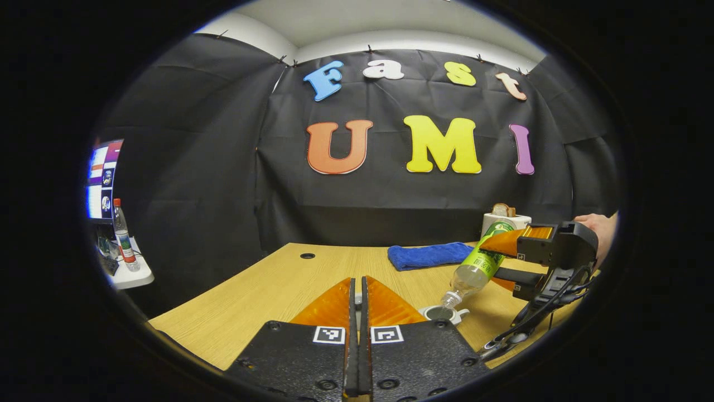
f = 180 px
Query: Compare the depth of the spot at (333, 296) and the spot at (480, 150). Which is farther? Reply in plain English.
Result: In terms of distance to the camera, between the spot at (333, 296) and the spot at (480, 150) the larger belongs to the spot at (480, 150).
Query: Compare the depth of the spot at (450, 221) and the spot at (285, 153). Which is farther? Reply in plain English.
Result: In terms of distance to the camera, between the spot at (450, 221) and the spot at (285, 153) the larger belongs to the spot at (285, 153).
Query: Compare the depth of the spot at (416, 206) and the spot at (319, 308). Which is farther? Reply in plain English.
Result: In terms of distance to the camera, between the spot at (416, 206) and the spot at (319, 308) the larger belongs to the spot at (416, 206).
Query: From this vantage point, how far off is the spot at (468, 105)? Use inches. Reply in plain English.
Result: In camera coordinates, the spot at (468, 105) has a depth of 25.3 inches.
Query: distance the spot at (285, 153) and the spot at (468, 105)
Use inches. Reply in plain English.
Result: The distance from the spot at (285, 153) to the spot at (468, 105) is 38.3 inches.
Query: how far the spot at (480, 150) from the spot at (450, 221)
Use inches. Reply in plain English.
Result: In the real scene, the spot at (480, 150) and the spot at (450, 221) are separated by 15.8 inches, point to point.
